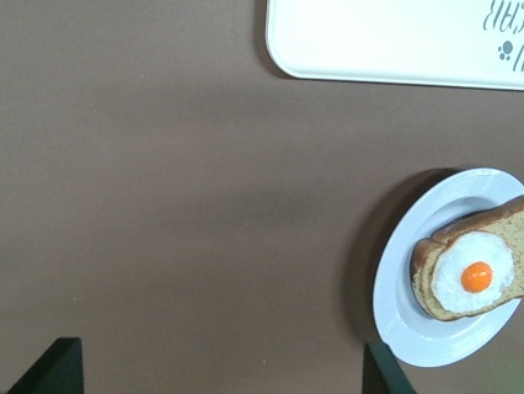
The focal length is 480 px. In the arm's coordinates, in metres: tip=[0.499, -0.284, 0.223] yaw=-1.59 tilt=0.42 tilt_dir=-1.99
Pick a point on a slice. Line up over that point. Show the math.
Slice: at (513, 222)
Going straight down, the gripper lands at: (127, 201)
Error right in the image ≈ 0.372 m
Error up in the image ≈ -0.056 m
Image right, in the arm's axes = (cos(yaw), sin(yaw)) = (cos(-1.59), sin(-1.59)) = (-0.019, -1.000)
Image up, in the arm's axes = (-sin(yaw), cos(yaw)) = (1.000, -0.019)
Move = error right × image right + error up × image up = 0.372 × (-0.019, -1.000) + (-0.056) × (1.000, -0.019) = (-0.063, -0.371) m
New position = tip + move = (0.499, -0.284) + (-0.063, -0.371) = (0.436, -0.655) m
Length of the move = √((-0.063)² + (-0.371)²) = 0.376 m
Already lined up (within 0.02 m)? 0.376 ≥ 0.02, so no
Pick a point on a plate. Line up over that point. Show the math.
Plate: at (423, 341)
Going straight down, the gripper lands at: (127, 201)
Error right in the image ≈ 0.288 m
Error up in the image ≈ -0.184 m
Image right, in the arm's axes = (cos(yaw), sin(yaw)) = (cos(-1.59), sin(-1.59)) = (-0.019, -1.000)
Image up, in the arm's axes = (-sin(yaw), cos(yaw)) = (1.000, -0.019)
Move = error right × image right + error up × image up = 0.288 × (-0.019, -1.000) + (-0.184) × (1.000, -0.019) = (-0.189, -0.285) m
New position = tip + move = (0.499, -0.284) + (-0.189, -0.285) = (0.310, -0.569) m
Length of the move = √((-0.189)² + (-0.285)²) = 0.342 m
Already lined up (within 0.02 m)? 0.342 ≥ 0.02, so no
